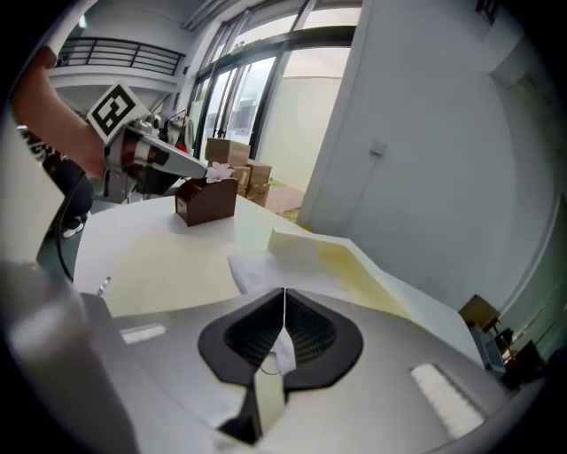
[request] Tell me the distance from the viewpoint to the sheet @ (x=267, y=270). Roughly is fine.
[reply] 25 centimetres
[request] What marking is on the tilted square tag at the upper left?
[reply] It has a black and white blocky pattern, like a printed fiducial marker.
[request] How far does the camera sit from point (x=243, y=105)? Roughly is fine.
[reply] 144 centimetres
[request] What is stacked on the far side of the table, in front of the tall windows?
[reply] It is a stack of brown cardboard boxes.
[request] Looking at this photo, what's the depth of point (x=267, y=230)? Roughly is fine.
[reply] 41 centimetres
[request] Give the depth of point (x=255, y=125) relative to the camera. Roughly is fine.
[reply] 138 centimetres
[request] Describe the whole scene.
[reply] A gripper with black jaws reaches over a white table that has pale yellow and white sheets on it. Across the table, another gripper is held out by an arm beside a brown box with a pale flower-like object. Behind them are tall dark-framed windows, a plain pale wall and a railing on an upper level.
